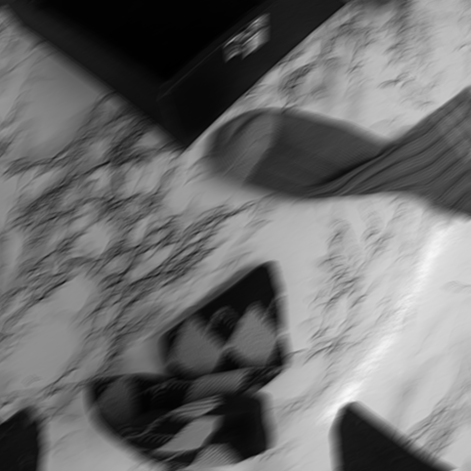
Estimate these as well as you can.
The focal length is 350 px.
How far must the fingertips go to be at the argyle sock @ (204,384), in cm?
11.1 cm
